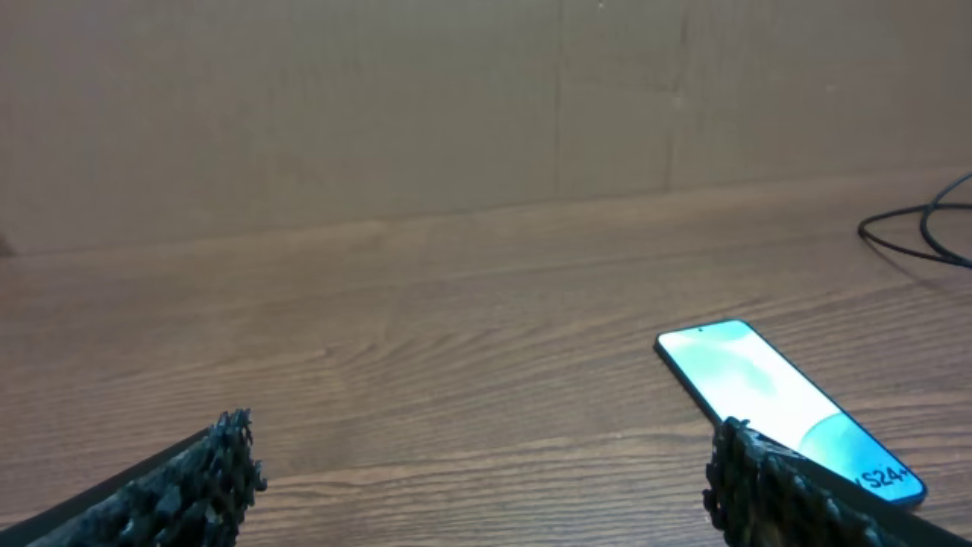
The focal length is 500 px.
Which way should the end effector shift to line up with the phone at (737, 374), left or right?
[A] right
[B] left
A
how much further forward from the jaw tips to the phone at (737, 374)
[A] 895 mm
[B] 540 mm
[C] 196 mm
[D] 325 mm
C
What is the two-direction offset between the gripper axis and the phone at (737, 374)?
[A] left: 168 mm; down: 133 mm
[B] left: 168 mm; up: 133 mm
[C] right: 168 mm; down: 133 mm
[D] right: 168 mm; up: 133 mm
C
